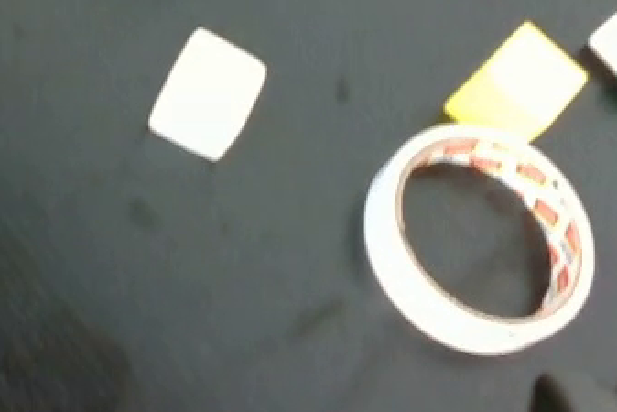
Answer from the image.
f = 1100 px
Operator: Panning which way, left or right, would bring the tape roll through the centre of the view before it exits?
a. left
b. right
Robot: b
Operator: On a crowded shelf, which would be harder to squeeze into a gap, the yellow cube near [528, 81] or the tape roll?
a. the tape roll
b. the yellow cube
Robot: a
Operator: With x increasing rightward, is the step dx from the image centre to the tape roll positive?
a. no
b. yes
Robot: b
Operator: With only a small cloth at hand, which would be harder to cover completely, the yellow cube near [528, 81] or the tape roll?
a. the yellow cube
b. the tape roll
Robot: b
